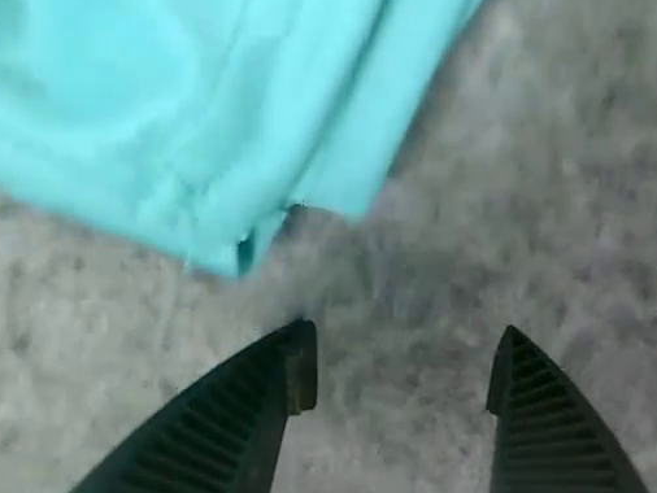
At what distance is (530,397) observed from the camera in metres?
0.103

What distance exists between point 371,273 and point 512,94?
1.83 inches

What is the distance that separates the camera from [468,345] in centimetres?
13.0

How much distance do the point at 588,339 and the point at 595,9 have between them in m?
0.071

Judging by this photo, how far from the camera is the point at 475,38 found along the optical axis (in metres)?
0.114

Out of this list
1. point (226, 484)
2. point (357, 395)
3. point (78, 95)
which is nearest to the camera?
point (226, 484)

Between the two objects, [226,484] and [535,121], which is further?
[535,121]

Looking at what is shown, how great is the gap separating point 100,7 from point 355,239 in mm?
64

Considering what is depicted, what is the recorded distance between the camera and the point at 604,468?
0.086 metres

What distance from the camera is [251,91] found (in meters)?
0.108

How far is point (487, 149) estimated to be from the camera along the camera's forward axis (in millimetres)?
120

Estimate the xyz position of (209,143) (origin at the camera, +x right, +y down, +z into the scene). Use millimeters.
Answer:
(-22, -19, 111)

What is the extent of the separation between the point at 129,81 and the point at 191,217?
0.027 m

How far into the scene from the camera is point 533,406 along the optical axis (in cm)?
10.1

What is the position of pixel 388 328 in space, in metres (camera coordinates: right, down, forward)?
(0.013, 0.018, 0.127)

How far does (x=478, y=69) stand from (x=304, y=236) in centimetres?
4.8

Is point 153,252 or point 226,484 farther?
point 153,252

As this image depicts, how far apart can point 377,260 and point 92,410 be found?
0.067 m

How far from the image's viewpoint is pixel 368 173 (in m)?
0.110

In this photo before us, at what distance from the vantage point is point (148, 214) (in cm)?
11.5

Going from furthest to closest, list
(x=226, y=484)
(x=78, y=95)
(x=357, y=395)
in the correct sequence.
(x=357, y=395) → (x=78, y=95) → (x=226, y=484)

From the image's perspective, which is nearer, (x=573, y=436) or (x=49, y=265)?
(x=573, y=436)

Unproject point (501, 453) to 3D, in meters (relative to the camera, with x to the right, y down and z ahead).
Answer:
(0.027, 0.032, 0.091)
